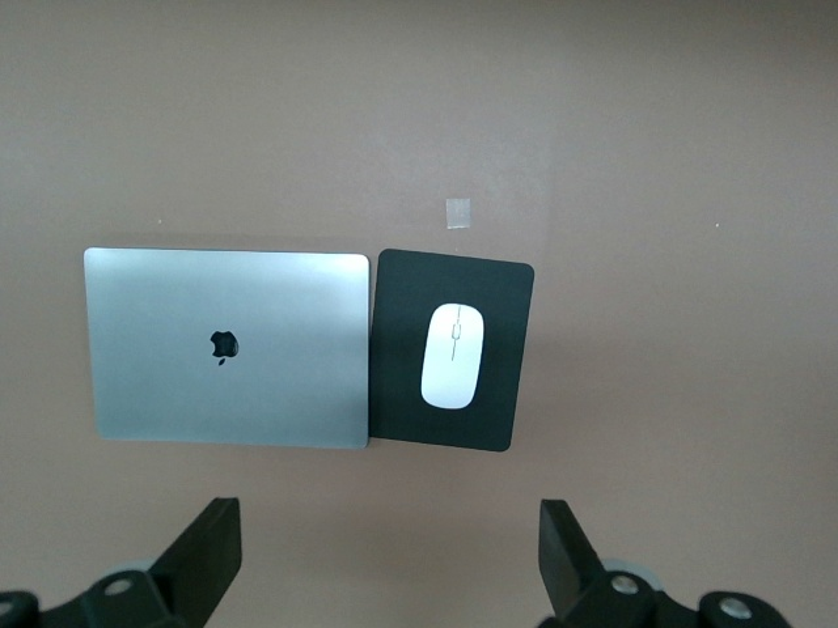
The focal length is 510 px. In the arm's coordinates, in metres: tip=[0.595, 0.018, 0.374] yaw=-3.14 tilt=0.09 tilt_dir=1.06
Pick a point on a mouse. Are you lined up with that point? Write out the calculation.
Mouse: at (453, 356)
Where the gripper would land: (430, 317)
Error right in the image ≈ 0.024 m
Error up in the image ≈ -0.042 m
Image right, in the arm's axes = (cos(yaw), sin(yaw)) = (cos(-3.14), sin(-3.14)) = (-1.000, -0.002)
Image up, in the arm's axes = (-sin(yaw), cos(yaw)) = (0.002, -1.000)
Move = error right · image right + error up · image up = 0.024 · (-1.000, -0.002) + (-0.042) · (0.002, -1.000) = (-0.024, 0.042) m
New position = tip + move = (0.595, 0.018) + (-0.024, 0.042) = (0.571, 0.060) m
Distance to move = √((-0.024)² + 0.042²) = 0.048 m
Lined up (within 0.02 m)? 0.048 ≥ 0.02, so no
